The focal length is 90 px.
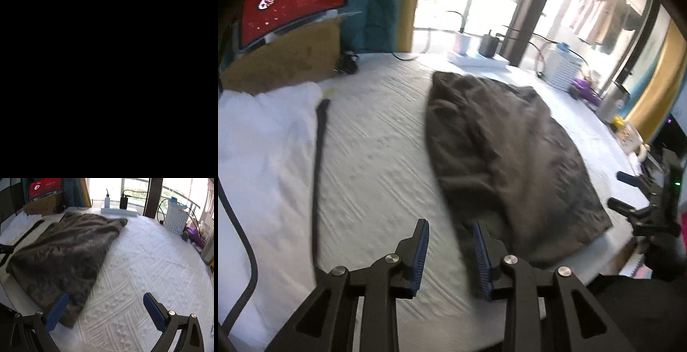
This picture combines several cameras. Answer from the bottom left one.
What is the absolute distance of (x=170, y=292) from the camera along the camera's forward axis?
0.146 m

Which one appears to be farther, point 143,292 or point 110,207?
point 110,207

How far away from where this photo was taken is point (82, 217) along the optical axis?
11.40 inches

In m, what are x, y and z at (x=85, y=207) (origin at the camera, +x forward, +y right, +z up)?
(0.484, -0.133, 0.370)

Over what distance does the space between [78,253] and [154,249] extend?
7.75 inches

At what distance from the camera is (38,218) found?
322 millimetres

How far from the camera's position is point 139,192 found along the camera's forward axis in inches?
56.11

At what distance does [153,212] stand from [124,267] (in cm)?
44.6

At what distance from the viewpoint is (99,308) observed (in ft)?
0.427

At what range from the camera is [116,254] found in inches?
8.26

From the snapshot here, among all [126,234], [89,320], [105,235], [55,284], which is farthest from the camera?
[126,234]

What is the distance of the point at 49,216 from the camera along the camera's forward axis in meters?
0.402

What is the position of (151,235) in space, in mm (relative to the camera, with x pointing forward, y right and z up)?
(277, 152, 101)

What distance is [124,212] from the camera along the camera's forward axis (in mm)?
400

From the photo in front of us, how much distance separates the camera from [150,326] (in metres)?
0.108

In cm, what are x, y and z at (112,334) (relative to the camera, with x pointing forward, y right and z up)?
(10.4, 0.9, -10.0)

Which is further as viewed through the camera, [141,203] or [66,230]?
[141,203]

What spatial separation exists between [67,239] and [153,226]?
0.346m

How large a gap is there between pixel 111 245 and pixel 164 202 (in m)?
1.984

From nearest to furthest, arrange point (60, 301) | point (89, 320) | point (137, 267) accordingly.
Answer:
point (60, 301)
point (89, 320)
point (137, 267)

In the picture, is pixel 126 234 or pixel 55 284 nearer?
pixel 55 284

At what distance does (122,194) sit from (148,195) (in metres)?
0.156

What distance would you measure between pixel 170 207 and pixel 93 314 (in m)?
0.459
